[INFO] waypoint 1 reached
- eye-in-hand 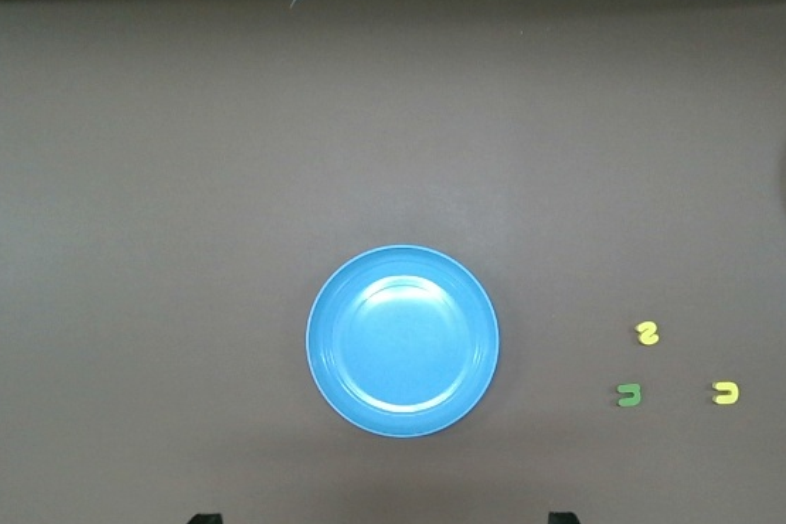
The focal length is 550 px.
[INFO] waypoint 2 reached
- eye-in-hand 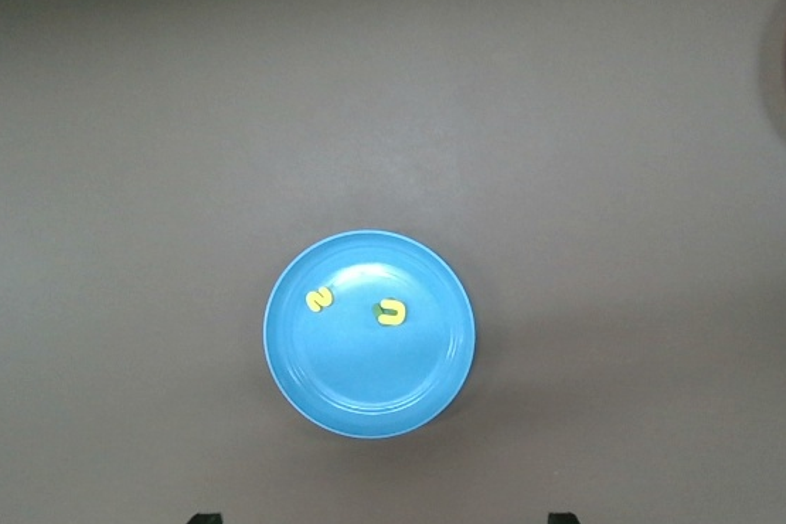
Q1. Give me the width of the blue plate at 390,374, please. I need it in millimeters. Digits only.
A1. 198

